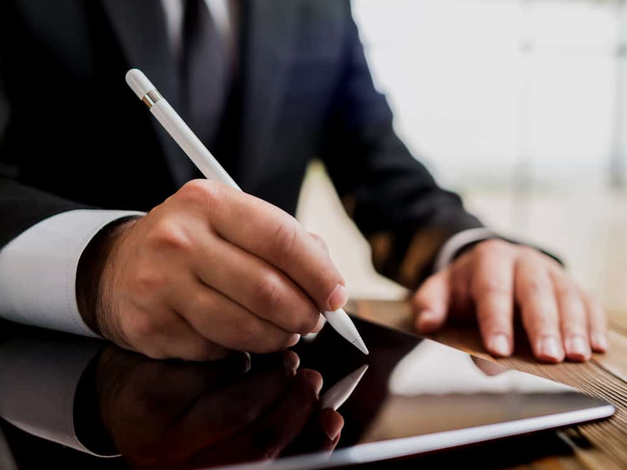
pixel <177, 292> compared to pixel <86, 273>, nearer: Pixel <177, 292>.
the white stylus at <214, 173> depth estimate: 29 cm.
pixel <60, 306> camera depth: 31 cm.
